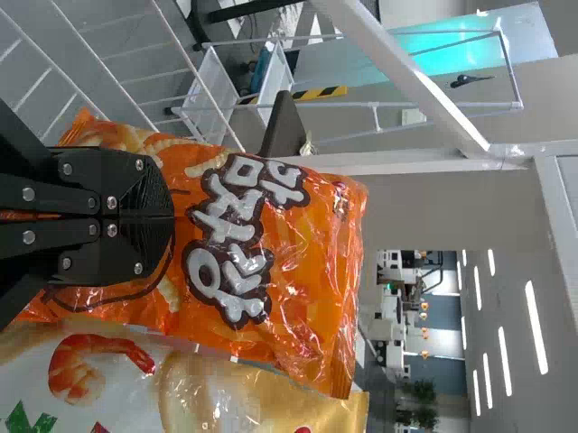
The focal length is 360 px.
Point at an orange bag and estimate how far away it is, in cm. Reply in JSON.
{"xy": [256, 281], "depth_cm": 15.5}
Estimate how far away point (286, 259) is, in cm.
16.0
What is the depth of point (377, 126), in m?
1.66
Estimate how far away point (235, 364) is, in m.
0.20
